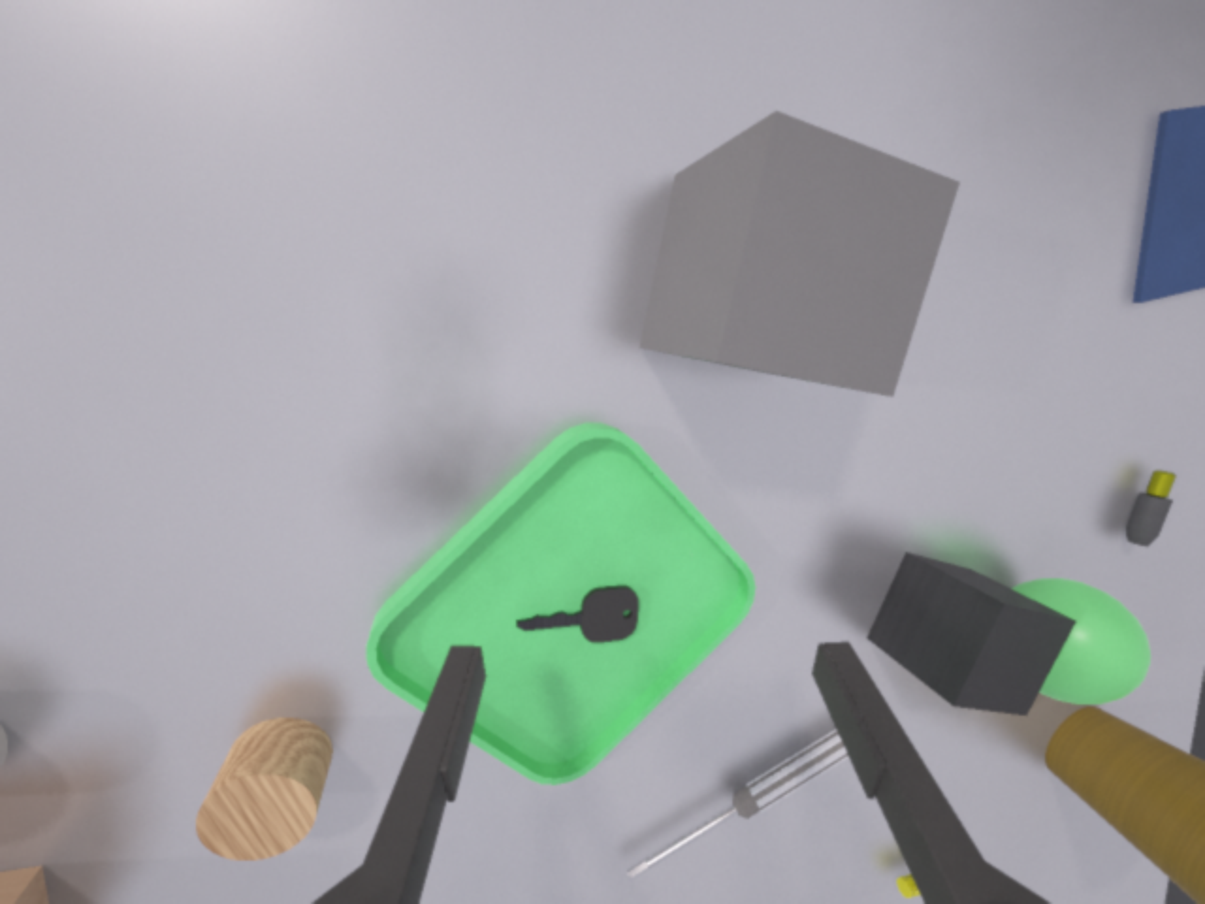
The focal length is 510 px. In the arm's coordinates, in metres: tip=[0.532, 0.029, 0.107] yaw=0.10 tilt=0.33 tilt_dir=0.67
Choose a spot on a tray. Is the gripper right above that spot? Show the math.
Tray: pixel (548, 567)
Going straight down, the gripper lands at: (586, 549)
Error right in the image ~ -0.015 m
Error up in the image ~ -0.006 m
Image right, in the arm's axes = (cos(yaw), sin(yaw)) = (cos(0.10), sin(0.10)) = (0.995, 0.100)
Image up, in the arm's axes = (-sin(yaw), cos(yaw)) = (-0.100, 0.995)
Move = error right * image right + error up * image up = -0.015 * (0.995, 0.100) + (-0.006) * (-0.100, 0.995) = (-0.014, -0.007) m
Target = tip + move = (0.532, 0.029) + (-0.014, -0.007) = (0.518, 0.022) m
Length of the move = sqrt((-0.014)**2 + (-0.007)**2) = 0.016 m
Lined up (within 0.02 m)? 0.016 < 0.02, so yes
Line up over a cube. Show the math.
Cube: pixel (968, 635)
Going straight down, the gripper lands at: (586, 549)
Error right in the image ~ 0.149 m
Error up in the image ~ -0.043 m
Image right, in the arm's axes = (cos(yaw), sin(yaw)) = (cos(0.10), sin(0.10)) = (0.995, 0.100)
Image up, in the arm's axes = (-sin(yaw), cos(yaw)) = (-0.100, 0.995)
Move = error right * image right + error up * image up = 0.149 * (0.995, 0.100) + (-0.043) * (-0.100, 0.995) = (0.153, -0.028) m
Target = tip + move = (0.532, 0.029) + (0.153, -0.028) = (0.685, 0.001) m
Length of the move = sqrt(0.153**2 + (-0.028)**2) = 0.156 m
Lined up before the move (within 0.02 m)? 0.156 >= 0.02, so no
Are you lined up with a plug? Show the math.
Plug: pixel (1151, 509)
Going straight down, the gripper lands at: (586, 549)
Error right in the image ~ 0.305 m
Error up in the image ~ -0.019 m (as if seen from straight overhead; perspective puts the point's pixel above the landing spot)
Image right, in the arm's axes = (cos(yaw), sin(yaw)) = (cos(0.10), sin(0.10)) = (0.995, 0.100)
Image up, in the arm's axes = (-sin(yaw), cos(yaw)) = (-0.100, 0.995)
Move = error right * image right + error up * image up = 0.305 * (0.995, 0.100) + (-0.019) * (-0.100, 0.995) = (0.305, 0.012) m
Target = tip + move = (0.532, 0.029) + (0.305, 0.012) = (0.837, 0.041) m
Length of the move = sqrt(0.305**2 + 0.012**2) = 0.305 m
Lined up (within 0.02 m)? 0.305 >= 0.02, so no
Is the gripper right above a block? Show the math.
Block: pixel (797, 257)
Going straight down, the gripper lands at: (586, 549)
Error right in the image ~ 0.042 m
Error up in the image ~ 0.098 m
Image right, in the arm's axes = (cos(yaw), sin(yaw)) = (cos(0.10), sin(0.10)) = (0.995, 0.100)
Image up, in the arm's axes = (-sin(yaw), cos(yaw)) = (-0.100, 0.995)
Move = error right * image right + error up * image up = 0.042 * (0.995, 0.100) + 0.098 * (-0.100, 0.995) = (0.032, 0.102) m
Target = tip + move = (0.532, 0.029) + (0.032, 0.102) = (0.564, 0.131) m
Length of the move = sqrt(0.032**2 + 0.102**2) = 0.107 m
Lined up (within 0.02 m)? 0.107 >= 0.02, so no
